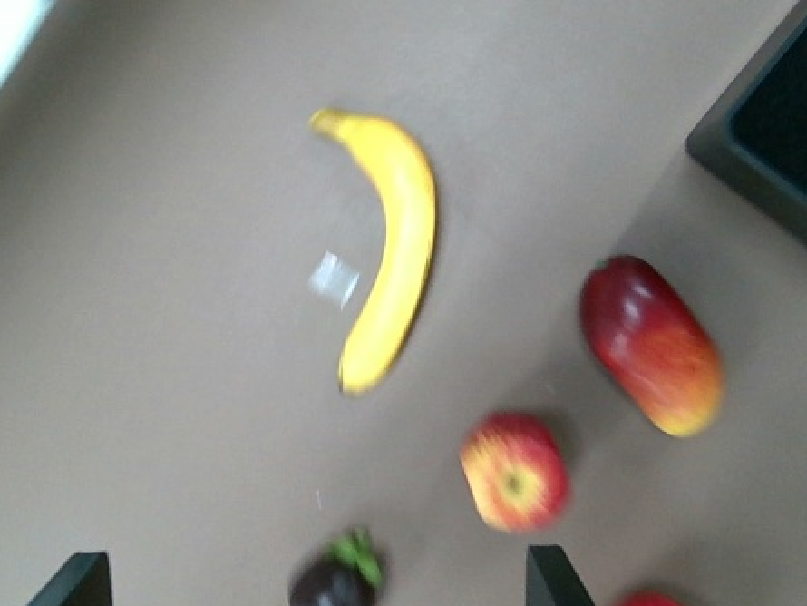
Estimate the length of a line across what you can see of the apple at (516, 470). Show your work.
True size ≈ 6.0 cm
Edges: (470, 487), (559, 455)
Size in the image = √((559 − 470)² + (487 − 455)²) = 95 px
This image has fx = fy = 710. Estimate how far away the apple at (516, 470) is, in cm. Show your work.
Distance = focal length × true size ÷ size in the image = 710 × 6.0 ÷ 95 = 44.8 cm
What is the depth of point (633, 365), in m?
0.429
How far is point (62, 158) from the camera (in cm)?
50.7
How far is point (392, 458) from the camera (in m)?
0.504
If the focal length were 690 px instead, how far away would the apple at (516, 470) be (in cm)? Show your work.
Distance = focal length × true size ÷ size in the image = 690 × 6.0 ÷ 95 = 43.6 cm
